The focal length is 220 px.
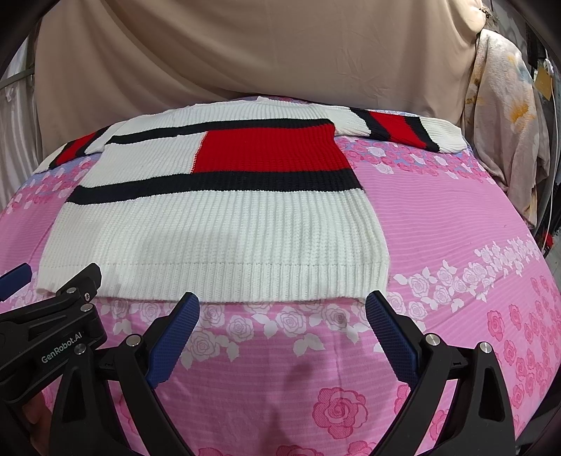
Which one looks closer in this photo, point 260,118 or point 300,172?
point 300,172

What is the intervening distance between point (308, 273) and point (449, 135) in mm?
596

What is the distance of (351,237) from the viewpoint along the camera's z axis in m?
0.19

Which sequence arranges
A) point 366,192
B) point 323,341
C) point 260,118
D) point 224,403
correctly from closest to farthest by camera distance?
point 224,403 → point 323,341 → point 366,192 → point 260,118

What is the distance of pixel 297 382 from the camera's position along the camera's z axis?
11.8cm

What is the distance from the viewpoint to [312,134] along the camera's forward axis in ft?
1.07

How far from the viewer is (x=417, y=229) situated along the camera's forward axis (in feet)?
0.66

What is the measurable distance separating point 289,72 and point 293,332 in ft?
1.82

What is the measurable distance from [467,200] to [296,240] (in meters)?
0.30

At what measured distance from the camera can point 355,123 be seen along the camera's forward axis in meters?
0.38

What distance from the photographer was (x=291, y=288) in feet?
0.52

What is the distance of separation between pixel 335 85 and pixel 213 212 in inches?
19.39

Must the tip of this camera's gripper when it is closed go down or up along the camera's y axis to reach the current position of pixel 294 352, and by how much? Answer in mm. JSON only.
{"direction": "down", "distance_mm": 43}

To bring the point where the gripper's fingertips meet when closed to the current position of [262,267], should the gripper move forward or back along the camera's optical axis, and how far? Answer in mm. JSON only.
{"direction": "forward", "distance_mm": 40}

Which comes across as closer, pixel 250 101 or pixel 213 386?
pixel 213 386

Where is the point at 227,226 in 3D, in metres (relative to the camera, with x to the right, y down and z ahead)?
(-0.049, -0.008, 0.194)

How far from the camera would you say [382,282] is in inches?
6.19

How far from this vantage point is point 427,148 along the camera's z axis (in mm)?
377

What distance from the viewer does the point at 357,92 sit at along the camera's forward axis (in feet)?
1.54

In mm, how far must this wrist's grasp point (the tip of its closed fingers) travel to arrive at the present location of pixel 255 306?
34

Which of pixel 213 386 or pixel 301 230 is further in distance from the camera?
pixel 301 230

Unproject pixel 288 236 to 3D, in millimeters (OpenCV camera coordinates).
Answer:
(6, 1, 188)

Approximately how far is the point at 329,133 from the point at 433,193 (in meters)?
0.19

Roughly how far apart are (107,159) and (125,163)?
0.07m

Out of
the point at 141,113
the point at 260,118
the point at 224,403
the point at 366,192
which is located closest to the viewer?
the point at 224,403

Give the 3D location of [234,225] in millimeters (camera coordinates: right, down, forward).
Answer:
(-43, -9, 195)

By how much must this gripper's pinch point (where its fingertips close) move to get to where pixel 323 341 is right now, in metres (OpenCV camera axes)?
(0.028, 0.037, 0.008)
